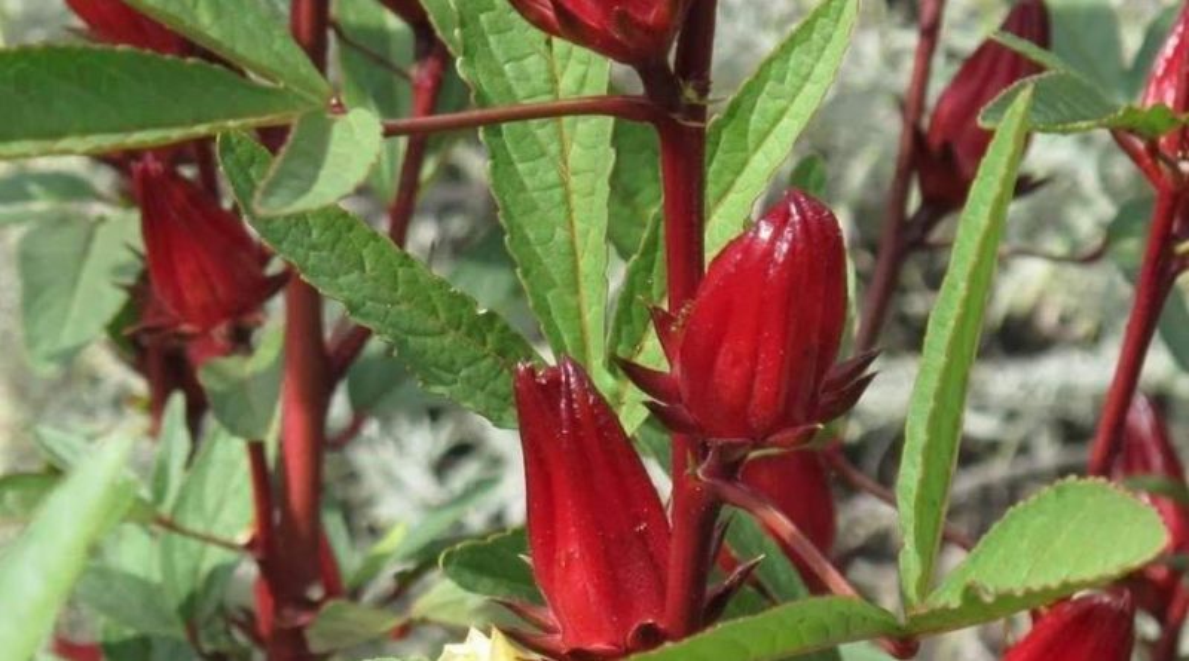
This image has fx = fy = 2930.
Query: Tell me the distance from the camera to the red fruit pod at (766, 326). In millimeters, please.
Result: 534 mm
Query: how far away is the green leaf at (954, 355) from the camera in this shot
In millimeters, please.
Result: 515 mm
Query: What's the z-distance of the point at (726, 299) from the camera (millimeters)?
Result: 535 mm
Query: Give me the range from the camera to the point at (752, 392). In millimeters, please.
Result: 538 mm
